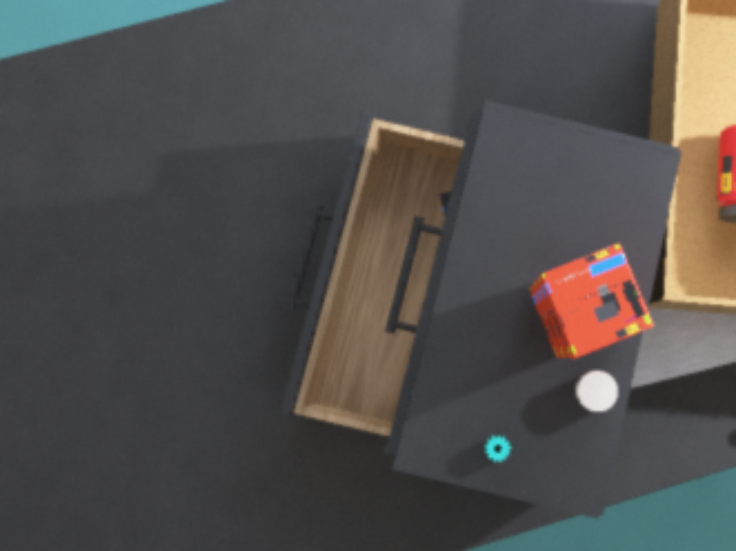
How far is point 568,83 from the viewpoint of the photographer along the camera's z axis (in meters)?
1.273

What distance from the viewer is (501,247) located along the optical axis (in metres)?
0.996

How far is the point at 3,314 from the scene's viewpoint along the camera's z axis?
132.7cm

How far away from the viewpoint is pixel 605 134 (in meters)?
0.993

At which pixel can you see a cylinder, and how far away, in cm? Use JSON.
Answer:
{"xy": [597, 389], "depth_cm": 95.4}

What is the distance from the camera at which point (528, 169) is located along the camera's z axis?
99.9cm

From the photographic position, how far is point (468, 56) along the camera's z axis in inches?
50.76

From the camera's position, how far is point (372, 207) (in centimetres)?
127.7

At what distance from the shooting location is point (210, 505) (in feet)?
4.206
